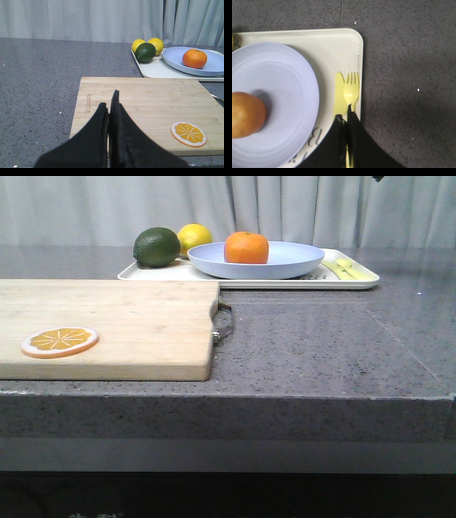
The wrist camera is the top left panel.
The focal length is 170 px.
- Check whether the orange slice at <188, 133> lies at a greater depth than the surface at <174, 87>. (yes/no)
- no
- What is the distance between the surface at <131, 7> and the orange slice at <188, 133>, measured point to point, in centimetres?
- That's roughly 61.3 centimetres.
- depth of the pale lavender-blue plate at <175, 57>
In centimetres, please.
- 67.8 centimetres.
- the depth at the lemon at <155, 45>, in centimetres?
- It's 65.6 centimetres away.
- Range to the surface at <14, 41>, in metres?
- Roughly 0.755 metres.
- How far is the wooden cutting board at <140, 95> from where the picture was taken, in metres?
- 0.410 metres or so.
